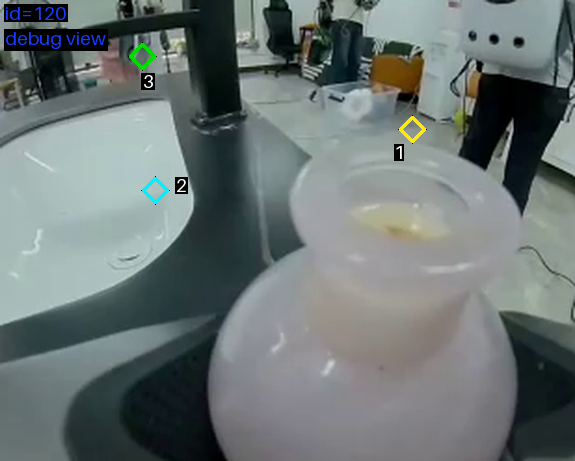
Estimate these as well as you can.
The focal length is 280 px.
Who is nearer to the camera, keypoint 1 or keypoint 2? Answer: keypoint 2
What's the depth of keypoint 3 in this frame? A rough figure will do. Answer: 2.9 metres
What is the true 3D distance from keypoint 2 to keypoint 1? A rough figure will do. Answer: 2.3 metres
